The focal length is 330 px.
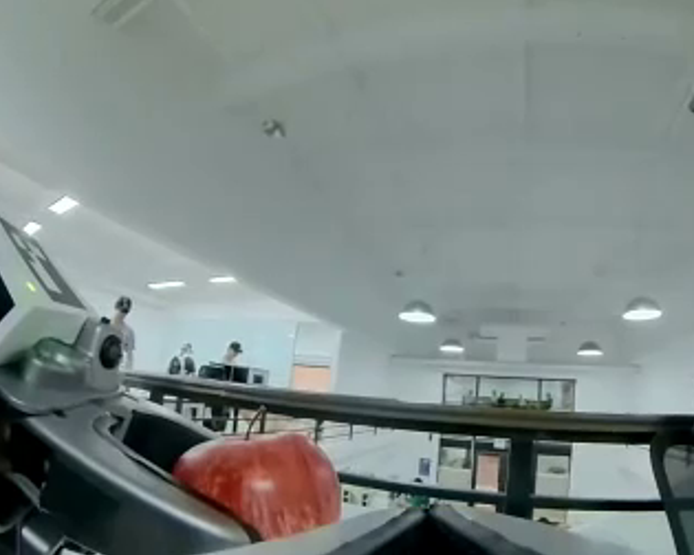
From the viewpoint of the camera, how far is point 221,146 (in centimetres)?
368.1

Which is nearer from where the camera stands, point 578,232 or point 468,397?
point 578,232

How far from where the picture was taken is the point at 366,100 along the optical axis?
2972 millimetres

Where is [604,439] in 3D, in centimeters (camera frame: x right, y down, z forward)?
(60.0, 37.4, 56.7)

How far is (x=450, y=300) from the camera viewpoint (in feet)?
19.868

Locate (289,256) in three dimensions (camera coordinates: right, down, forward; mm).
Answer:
(-840, -311, 5069)

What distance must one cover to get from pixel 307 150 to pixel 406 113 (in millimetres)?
1175

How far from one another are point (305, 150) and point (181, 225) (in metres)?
1.590

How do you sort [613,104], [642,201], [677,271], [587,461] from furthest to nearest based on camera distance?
[587,461], [677,271], [642,201], [613,104]

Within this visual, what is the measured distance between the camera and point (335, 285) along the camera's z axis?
5.721m

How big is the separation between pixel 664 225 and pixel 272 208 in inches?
195.66

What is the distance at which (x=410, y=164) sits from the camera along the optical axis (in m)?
3.532

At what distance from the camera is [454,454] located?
6.007m

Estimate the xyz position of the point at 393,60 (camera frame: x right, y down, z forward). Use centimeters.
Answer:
(29.3, -177.5, 255.8)

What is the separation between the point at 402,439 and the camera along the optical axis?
6164mm

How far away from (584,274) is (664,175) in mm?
2204

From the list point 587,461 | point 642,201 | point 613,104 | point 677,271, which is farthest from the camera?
point 587,461

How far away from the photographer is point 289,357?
19.421 feet

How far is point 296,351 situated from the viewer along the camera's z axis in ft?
19.955

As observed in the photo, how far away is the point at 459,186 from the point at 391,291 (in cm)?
303.6

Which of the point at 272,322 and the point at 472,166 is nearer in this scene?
the point at 472,166

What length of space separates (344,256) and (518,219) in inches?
104.58
